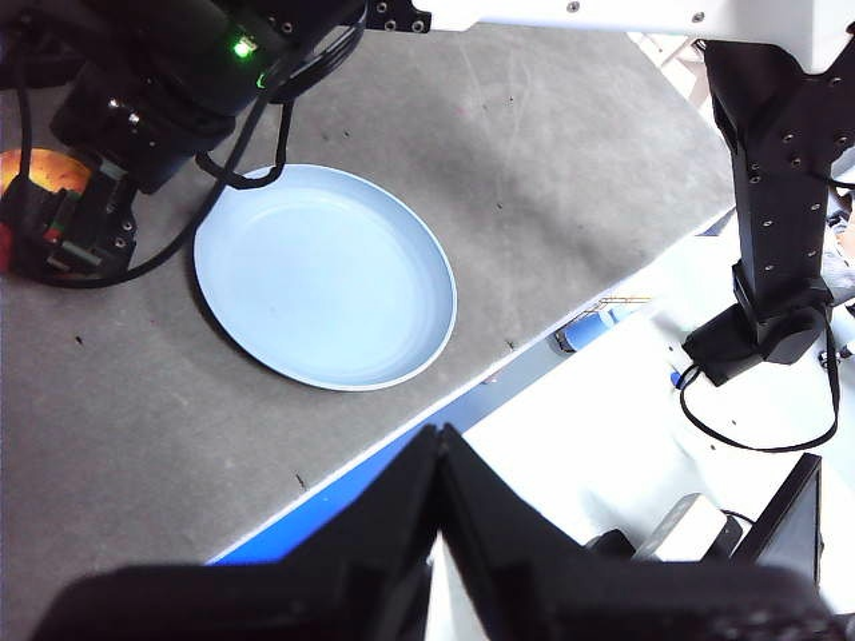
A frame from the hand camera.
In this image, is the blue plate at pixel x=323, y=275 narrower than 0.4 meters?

yes

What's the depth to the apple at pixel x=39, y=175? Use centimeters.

34.4 centimeters

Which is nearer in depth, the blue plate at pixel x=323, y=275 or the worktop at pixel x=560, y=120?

the blue plate

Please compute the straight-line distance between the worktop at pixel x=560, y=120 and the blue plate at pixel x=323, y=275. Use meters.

0.407 meters

